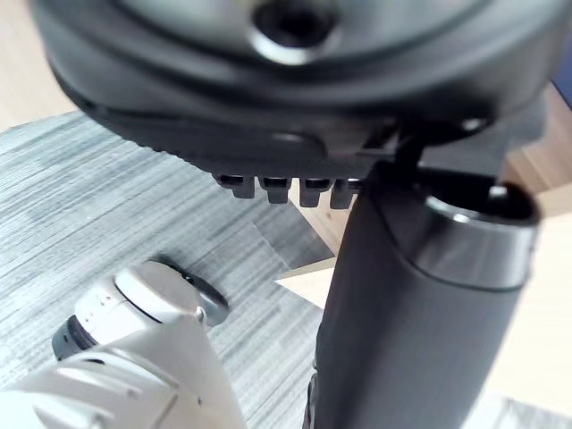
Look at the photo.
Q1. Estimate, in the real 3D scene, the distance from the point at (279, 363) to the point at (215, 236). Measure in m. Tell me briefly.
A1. I get 0.324m.

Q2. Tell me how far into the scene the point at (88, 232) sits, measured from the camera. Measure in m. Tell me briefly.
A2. Looks like 0.532m.

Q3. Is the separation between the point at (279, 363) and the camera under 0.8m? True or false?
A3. true

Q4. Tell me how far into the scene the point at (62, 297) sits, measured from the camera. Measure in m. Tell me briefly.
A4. 0.500m.

